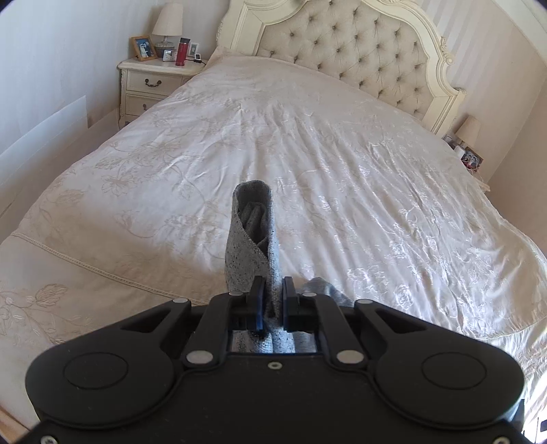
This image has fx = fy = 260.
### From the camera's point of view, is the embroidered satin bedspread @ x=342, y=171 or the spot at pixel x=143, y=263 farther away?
embroidered satin bedspread @ x=342, y=171

